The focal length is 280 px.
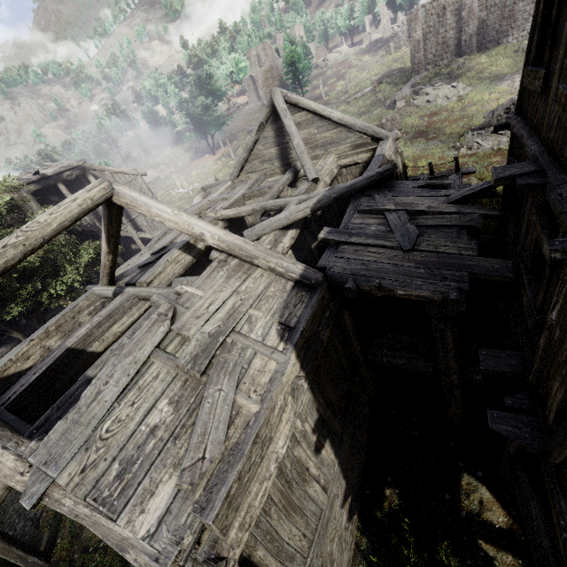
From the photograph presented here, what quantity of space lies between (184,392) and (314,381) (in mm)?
2391

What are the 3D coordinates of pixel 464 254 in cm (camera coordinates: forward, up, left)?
(573, 58, -366)

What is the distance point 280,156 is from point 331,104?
40890 mm

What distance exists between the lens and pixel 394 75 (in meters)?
39.3

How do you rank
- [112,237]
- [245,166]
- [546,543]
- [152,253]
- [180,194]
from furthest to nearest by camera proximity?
1. [180,194]
2. [245,166]
3. [152,253]
4. [112,237]
5. [546,543]

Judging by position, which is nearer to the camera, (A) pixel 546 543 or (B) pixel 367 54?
(A) pixel 546 543

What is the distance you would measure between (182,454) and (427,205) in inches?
290

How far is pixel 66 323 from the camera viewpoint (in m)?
9.63

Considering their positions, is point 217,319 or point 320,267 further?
point 320,267

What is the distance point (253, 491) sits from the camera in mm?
3781

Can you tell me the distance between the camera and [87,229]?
2214cm

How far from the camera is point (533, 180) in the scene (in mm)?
3928

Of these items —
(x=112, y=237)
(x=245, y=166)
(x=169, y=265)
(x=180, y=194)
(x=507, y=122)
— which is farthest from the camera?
(x=180, y=194)

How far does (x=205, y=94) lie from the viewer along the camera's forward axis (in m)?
78.8

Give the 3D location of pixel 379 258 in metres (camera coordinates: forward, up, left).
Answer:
(6.11, 0.54, -2.07)

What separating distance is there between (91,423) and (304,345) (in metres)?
3.32

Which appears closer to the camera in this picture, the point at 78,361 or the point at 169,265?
the point at 78,361

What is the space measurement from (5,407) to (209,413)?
6071 mm

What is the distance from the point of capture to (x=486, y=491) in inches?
259

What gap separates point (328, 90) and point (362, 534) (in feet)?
211

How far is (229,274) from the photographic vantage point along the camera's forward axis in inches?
233

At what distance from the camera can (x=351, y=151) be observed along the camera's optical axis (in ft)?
41.8

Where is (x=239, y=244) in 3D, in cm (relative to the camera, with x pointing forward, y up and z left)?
(599, 83, 93)
